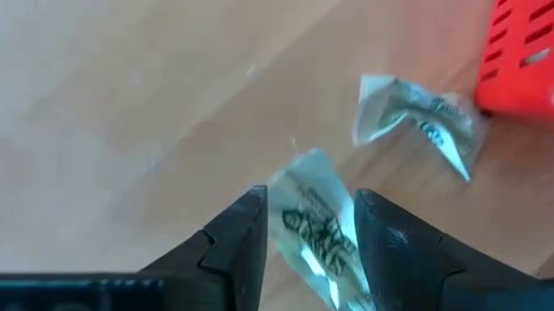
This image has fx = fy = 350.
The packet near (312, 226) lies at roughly 5.0 in from the camera.
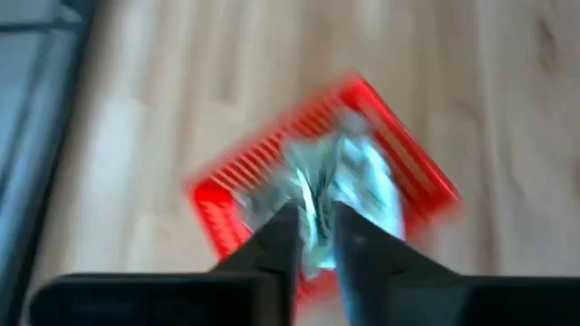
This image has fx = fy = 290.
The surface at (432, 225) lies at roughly 9.0 in from the camera.
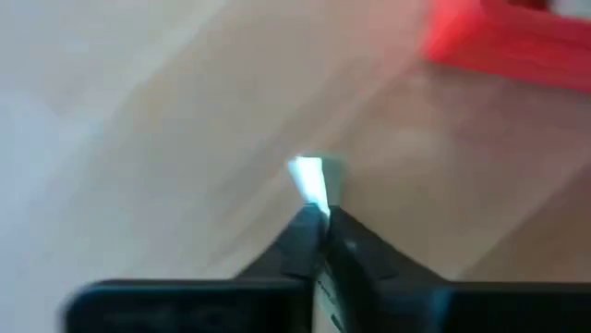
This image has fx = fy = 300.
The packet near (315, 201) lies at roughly 4.3 in from the camera.
